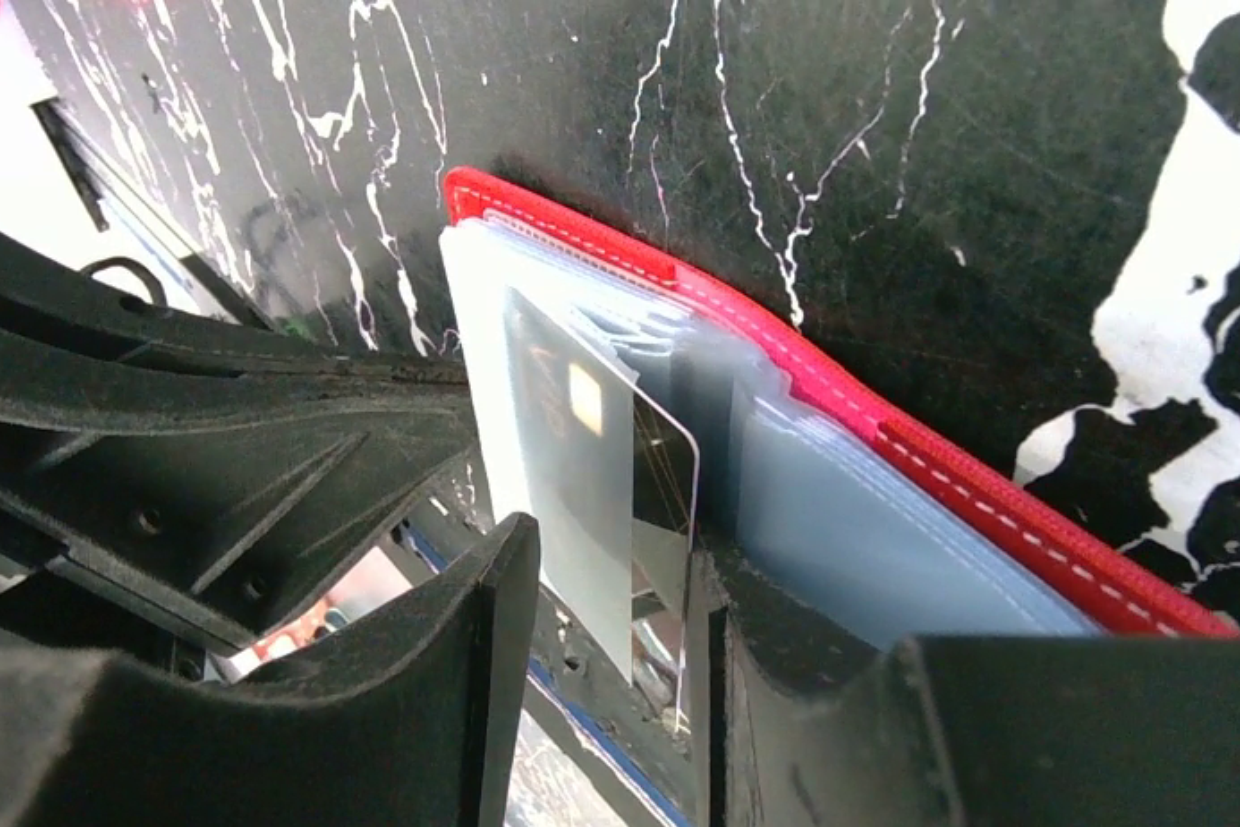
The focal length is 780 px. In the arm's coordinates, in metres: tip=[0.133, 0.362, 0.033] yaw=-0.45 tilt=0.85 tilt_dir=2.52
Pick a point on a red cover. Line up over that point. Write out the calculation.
Red cover: at (1099, 580)
Going straight down, the gripper lands at: (604, 529)
Gap right in the picture ≈ 0.073 m
Gap up in the picture ≈ 0.044 m (measured in the arm's xy plane; from this camera angle, the point appears below the landing spot)
Picture right, in the arm's axes = (cos(yaw), sin(yaw)) = (cos(-0.45), sin(-0.45)) = (0.900, -0.435)
Picture up, in the arm's axes = (-sin(yaw), cos(yaw)) = (0.435, 0.900)
Move = gap right · picture right + gap up · picture up = 0.073 · (0.900, -0.435) + 0.044 · (0.435, 0.900) = (0.085, 0.008) m
Target = tip + move = (0.133, 0.362) + (0.085, 0.008) = (0.218, 0.370) m
Length of the move = √(0.085² + 0.008²) = 0.085 m
Already lined up (within 0.02 m)? 0.085 ≥ 0.02, so no
